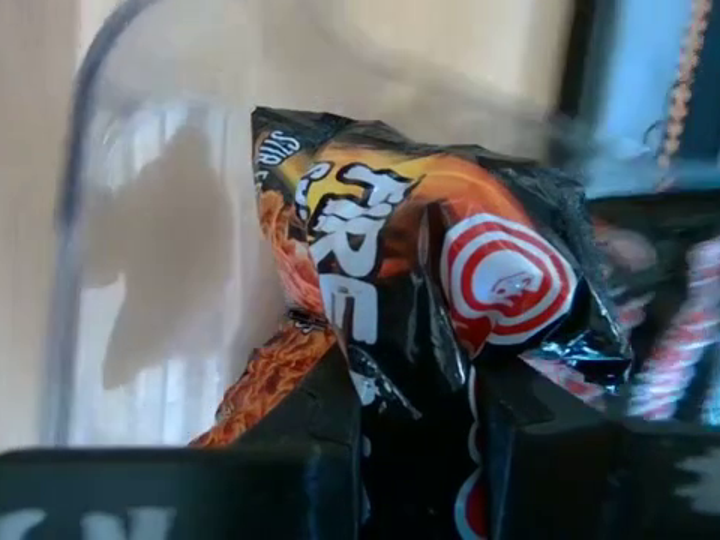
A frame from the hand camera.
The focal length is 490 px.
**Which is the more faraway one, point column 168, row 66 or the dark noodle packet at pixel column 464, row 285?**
Point column 168, row 66 is deeper.

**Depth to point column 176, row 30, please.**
It's 16cm away.

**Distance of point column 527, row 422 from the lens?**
I'd estimate 6cm.

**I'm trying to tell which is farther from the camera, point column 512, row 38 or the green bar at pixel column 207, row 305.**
I can't tell, because I don't see any green bar.

